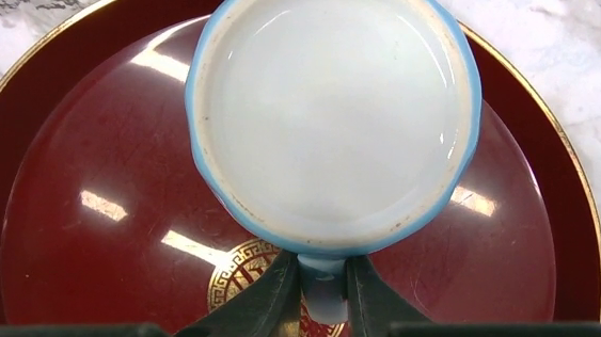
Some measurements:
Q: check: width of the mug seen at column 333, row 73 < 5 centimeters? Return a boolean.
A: false
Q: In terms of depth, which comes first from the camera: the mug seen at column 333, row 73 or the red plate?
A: the mug
